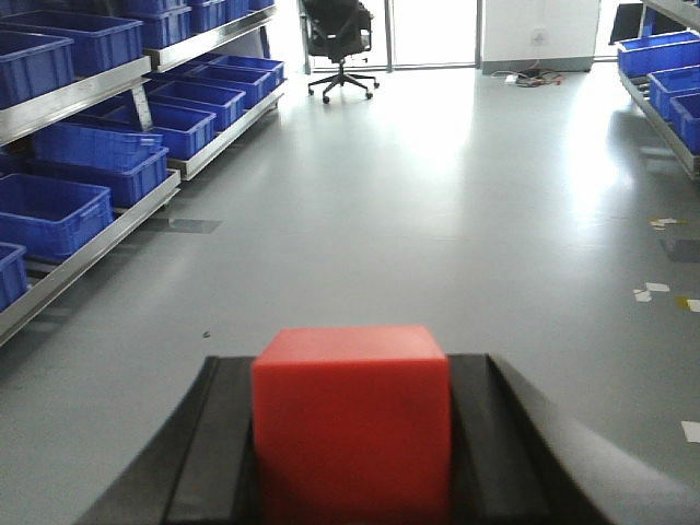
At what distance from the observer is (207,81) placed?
3.494m

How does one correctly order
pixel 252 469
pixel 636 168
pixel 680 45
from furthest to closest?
pixel 680 45, pixel 636 168, pixel 252 469

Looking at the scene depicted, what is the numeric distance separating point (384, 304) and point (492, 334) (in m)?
0.387

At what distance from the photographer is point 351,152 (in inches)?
130.44

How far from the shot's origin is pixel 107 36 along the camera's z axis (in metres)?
2.061

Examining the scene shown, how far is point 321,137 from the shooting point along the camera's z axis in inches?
142.14

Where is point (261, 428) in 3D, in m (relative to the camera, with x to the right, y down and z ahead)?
(-0.015, 0.030, 0.089)

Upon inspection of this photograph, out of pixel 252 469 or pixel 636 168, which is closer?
pixel 252 469

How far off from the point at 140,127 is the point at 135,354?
4.042ft

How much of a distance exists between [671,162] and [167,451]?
3.198m

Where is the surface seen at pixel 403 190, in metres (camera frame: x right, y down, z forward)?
(0.268, -0.268, 2.752)

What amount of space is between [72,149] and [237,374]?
2420 mm

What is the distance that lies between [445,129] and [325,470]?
3.598 m

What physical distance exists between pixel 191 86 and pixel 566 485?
3565mm

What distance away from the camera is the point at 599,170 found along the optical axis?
2775 mm

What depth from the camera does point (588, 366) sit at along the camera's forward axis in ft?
5.115

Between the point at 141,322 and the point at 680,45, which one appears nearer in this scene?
the point at 141,322

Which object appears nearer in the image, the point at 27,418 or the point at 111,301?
the point at 27,418

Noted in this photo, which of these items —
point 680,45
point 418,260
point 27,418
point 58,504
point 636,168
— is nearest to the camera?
point 58,504

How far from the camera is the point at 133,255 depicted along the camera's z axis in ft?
7.782

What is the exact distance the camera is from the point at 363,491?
9.1 centimetres

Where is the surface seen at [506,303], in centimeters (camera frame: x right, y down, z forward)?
(53.5, 20.7, 185.4)

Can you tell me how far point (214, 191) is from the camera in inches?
115.30
